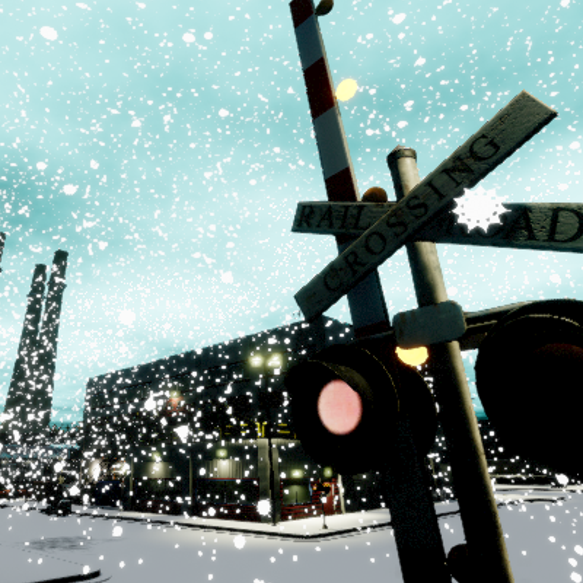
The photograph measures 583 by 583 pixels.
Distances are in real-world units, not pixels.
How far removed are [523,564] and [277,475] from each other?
51.5 ft

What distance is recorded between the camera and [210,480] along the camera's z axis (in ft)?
116

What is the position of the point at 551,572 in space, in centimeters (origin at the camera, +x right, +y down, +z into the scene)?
(874, 951, 1880)

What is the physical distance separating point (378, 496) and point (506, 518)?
945cm

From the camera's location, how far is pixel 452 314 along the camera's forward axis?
9.33 feet

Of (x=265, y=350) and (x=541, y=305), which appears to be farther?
(x=265, y=350)

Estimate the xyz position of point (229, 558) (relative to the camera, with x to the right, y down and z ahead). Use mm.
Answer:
(-2766, 11013, 20638)

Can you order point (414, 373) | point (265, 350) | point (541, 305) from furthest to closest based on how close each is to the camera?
1. point (265, 350)
2. point (414, 373)
3. point (541, 305)

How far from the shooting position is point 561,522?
111 ft

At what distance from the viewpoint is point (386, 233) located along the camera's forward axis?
3.21 metres

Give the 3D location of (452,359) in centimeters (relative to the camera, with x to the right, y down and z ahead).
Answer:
(90, 37, 290)

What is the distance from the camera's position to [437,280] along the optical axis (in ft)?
10.1

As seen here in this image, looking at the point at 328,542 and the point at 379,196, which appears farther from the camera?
the point at 328,542

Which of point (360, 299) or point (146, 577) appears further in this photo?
point (146, 577)

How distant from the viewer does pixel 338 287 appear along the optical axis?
336 centimetres

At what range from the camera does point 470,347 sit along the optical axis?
306 centimetres

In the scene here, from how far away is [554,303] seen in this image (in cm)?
247

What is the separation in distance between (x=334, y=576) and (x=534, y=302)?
17899mm

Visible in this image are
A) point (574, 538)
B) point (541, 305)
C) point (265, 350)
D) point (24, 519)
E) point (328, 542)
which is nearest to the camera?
point (541, 305)

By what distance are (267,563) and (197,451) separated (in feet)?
59.5

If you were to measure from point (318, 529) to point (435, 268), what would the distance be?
27991 mm

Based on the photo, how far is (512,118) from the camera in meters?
2.85

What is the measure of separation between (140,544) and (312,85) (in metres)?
26.1
